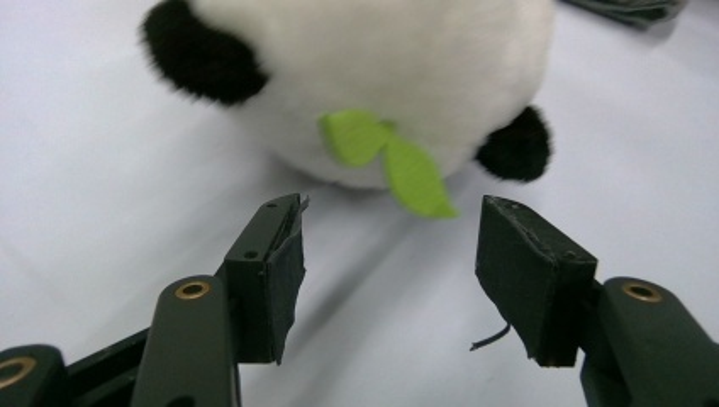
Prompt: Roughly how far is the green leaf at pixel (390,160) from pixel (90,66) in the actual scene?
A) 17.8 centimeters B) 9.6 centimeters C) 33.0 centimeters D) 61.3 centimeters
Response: A)

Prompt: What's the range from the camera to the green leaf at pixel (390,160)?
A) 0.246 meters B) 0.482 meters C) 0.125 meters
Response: C)

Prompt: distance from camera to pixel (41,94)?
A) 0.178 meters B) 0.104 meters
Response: A)

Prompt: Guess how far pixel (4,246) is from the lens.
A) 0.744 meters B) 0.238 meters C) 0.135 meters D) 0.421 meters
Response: C)

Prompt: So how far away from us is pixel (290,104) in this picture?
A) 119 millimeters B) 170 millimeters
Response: A)

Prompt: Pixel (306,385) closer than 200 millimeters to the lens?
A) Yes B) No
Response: A)

